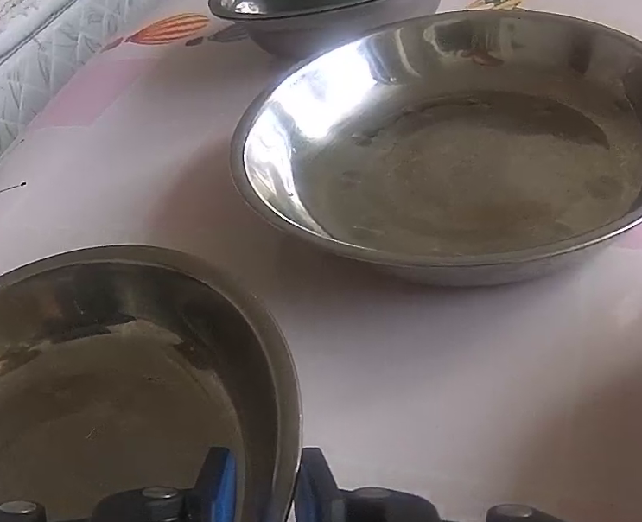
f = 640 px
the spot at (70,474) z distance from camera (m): 0.175
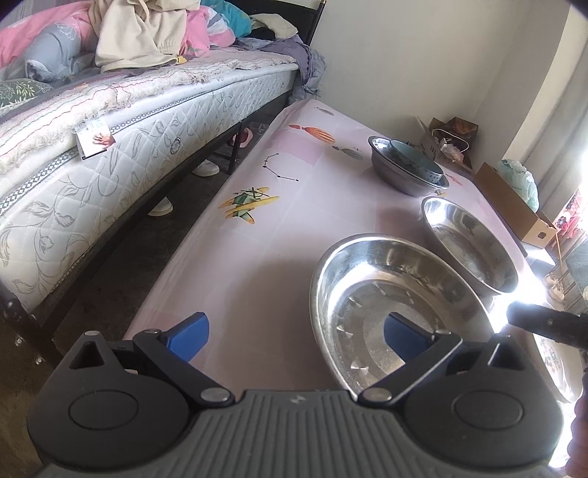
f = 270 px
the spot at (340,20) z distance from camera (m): 1.396
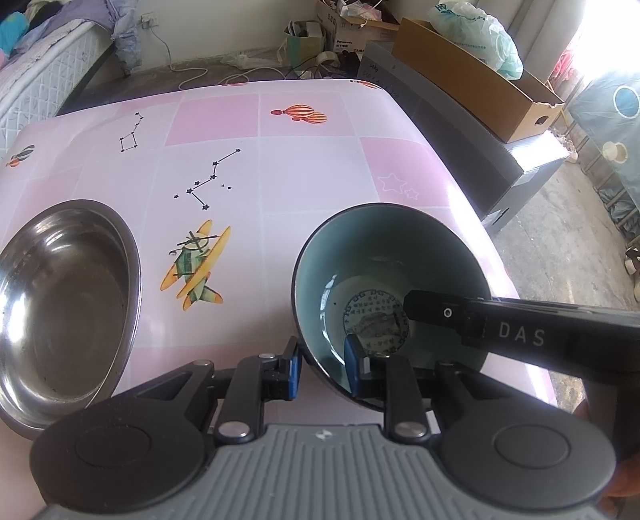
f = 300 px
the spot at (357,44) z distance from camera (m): 1.028
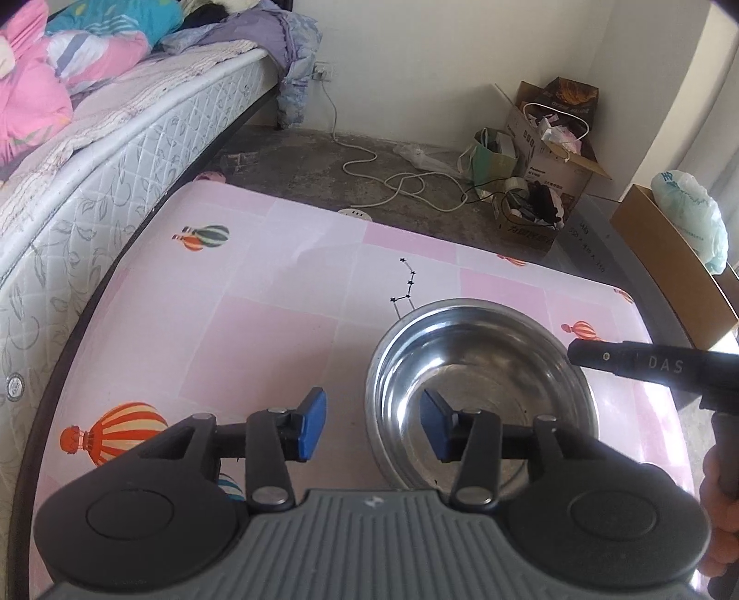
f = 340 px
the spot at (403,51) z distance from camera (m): 1.146
